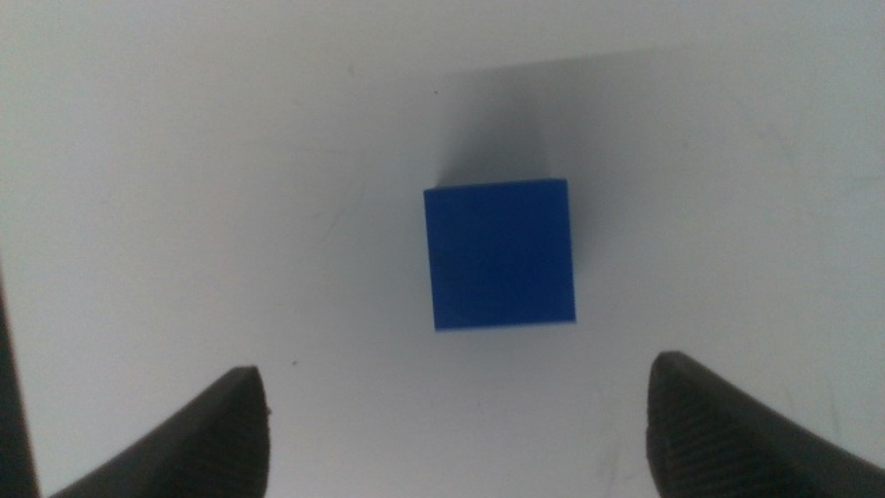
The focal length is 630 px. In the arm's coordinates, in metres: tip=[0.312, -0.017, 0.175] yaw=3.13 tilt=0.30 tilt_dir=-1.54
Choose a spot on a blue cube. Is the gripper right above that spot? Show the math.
Blue cube: pixel (501, 256)
Going straight down, the gripper lands at: (460, 331)
Gap right in the image ≈ 0.014 m
Gap up in the image ≈ 0.023 m
Image right, in the arm's axes = (cos(yaw), sin(yaw)) = (cos(3.13), sin(3.13)) = (-1.000, 0.012)
Image up, in the arm's axes = (-sin(yaw), cos(yaw)) = (-0.012, -1.000)
Move = gap right * image right + gap up * image up = 0.014 * (-1.000, 0.012) + 0.023 * (-0.012, -1.000) = (-0.014, -0.023) m
New position = tip + move = (0.312, -0.017) + (-0.014, -0.023) = (0.298, -0.040) m
Length of the move = sqrt((-0.014)^2 + (-0.023)^2) = 0.027 m
Lined up (within 0.02 m)? 0.027 >= 0.02, so no
